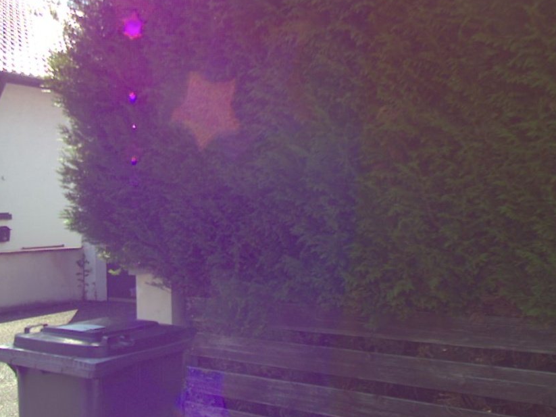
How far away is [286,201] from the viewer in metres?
3.43

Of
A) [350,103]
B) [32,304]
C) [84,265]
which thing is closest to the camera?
[350,103]

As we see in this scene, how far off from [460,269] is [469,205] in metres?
0.28

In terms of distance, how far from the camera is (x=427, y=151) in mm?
3141

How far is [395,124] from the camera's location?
3.13m

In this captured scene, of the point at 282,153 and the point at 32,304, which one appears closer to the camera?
the point at 282,153

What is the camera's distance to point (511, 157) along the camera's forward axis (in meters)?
3.01

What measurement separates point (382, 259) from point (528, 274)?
58cm

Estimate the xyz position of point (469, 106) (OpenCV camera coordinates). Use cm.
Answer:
(77, -41, 308)

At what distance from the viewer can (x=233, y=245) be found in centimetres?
365

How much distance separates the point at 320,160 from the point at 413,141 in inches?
17.9

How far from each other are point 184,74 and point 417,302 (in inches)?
62.5

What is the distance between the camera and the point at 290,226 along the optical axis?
11.4 ft

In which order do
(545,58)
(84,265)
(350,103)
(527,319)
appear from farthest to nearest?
(84,265)
(350,103)
(527,319)
(545,58)

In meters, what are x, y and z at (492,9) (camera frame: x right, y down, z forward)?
(0.79, -0.74, 2.84)

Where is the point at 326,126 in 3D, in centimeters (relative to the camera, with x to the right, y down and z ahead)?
(21, -38, 334)

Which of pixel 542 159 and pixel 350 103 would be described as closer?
pixel 542 159

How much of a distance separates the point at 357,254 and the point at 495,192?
63cm

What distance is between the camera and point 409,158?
3147 mm

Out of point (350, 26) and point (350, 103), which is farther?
point (350, 103)

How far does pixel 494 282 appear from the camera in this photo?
10.2ft

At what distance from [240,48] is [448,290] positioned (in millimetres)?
1504

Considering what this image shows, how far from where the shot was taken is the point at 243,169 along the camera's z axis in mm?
3567
